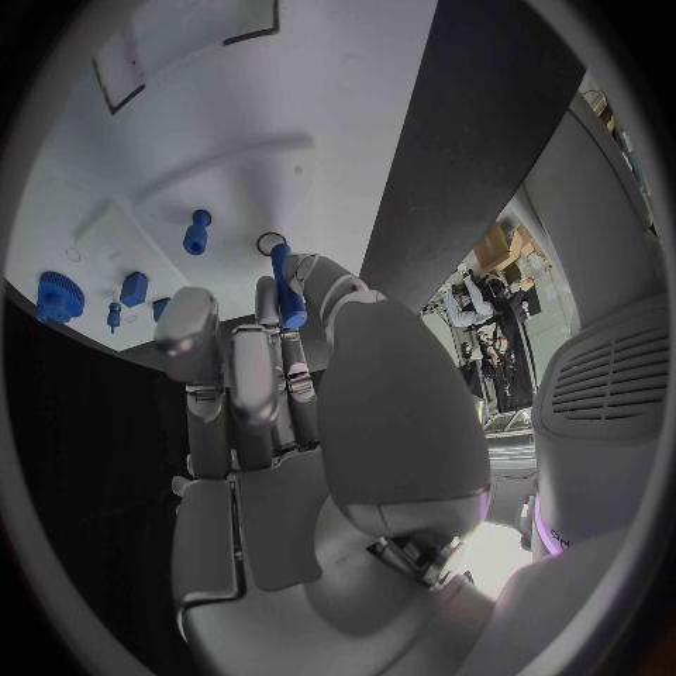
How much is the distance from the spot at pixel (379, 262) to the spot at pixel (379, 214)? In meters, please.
Roughly 0.064m.
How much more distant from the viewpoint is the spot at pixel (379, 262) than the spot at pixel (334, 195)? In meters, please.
By about 0.089m.
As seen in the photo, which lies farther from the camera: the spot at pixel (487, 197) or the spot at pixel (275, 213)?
The spot at pixel (487, 197).
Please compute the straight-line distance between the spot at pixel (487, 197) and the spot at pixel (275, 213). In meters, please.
Somewhere around 0.198m.
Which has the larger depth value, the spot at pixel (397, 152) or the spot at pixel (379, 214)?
It's the spot at pixel (379, 214).
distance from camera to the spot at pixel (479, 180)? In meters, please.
About 0.115m.
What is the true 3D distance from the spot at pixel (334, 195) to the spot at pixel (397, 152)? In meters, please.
It's about 0.048m.
